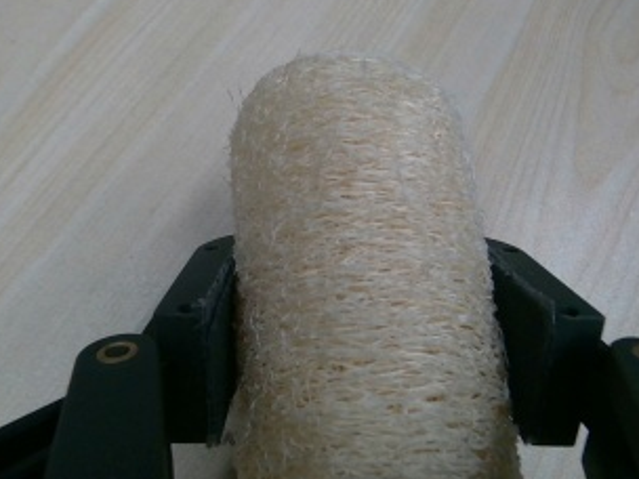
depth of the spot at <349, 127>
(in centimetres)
roughly 6.3 centimetres
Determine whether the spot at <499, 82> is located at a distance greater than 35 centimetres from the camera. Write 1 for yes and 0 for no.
0
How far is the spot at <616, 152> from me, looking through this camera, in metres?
roughly 0.138 metres
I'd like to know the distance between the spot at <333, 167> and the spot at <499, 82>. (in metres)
roughly 0.107 metres
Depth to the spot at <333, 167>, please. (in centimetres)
roughly 6.1 centimetres
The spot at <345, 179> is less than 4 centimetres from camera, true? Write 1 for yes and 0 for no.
0
